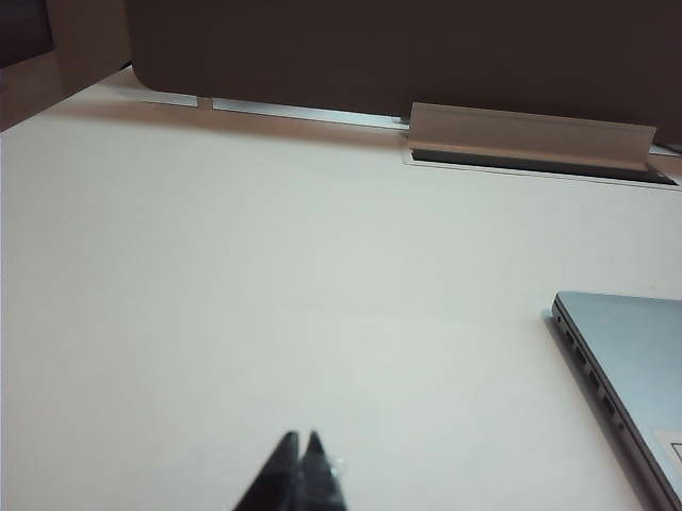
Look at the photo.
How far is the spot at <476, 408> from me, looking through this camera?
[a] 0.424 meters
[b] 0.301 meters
[b] 0.301 meters
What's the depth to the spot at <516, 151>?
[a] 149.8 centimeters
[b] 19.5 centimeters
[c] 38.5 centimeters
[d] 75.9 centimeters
[d] 75.9 centimeters
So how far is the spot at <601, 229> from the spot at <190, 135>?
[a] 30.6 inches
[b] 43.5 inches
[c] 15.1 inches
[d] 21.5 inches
[d] 21.5 inches
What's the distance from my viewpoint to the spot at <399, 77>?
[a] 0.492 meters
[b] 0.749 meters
[b] 0.749 meters
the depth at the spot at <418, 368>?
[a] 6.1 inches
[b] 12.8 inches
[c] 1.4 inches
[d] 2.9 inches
[b] 12.8 inches
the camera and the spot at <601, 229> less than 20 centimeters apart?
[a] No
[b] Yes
[a] No
